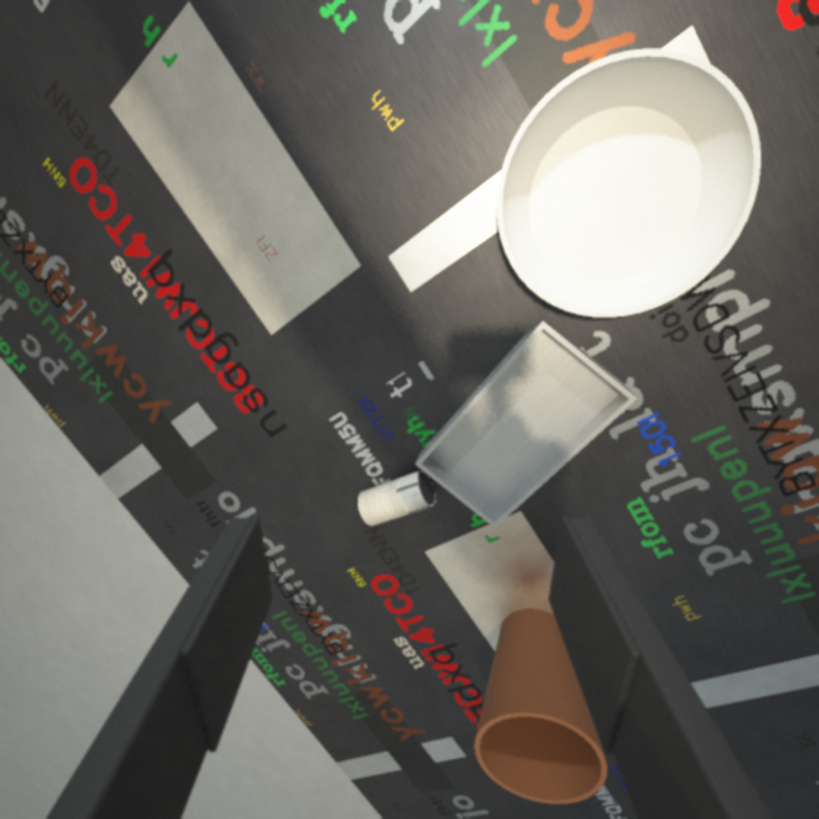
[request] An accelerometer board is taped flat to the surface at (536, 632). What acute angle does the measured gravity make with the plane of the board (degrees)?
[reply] 7 degrees
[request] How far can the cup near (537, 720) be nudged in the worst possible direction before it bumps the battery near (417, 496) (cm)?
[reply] 11 centimeters
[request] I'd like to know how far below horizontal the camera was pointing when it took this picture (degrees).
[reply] 66 degrees
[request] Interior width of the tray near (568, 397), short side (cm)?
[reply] 6 centimeters
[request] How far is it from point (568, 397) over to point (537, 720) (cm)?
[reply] 23 centimeters
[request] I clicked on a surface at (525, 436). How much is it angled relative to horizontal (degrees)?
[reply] 0 degrees
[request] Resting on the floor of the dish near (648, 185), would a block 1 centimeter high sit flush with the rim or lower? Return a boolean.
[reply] True
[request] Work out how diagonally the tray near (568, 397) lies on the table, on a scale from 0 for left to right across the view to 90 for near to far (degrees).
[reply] 53 degrees
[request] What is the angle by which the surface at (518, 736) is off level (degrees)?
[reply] 83 degrees
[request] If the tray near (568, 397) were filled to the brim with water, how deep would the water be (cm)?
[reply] 2 centimeters
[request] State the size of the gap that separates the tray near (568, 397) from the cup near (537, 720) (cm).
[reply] 8 centimeters
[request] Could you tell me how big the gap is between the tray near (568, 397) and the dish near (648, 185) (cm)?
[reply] 1 centimeter
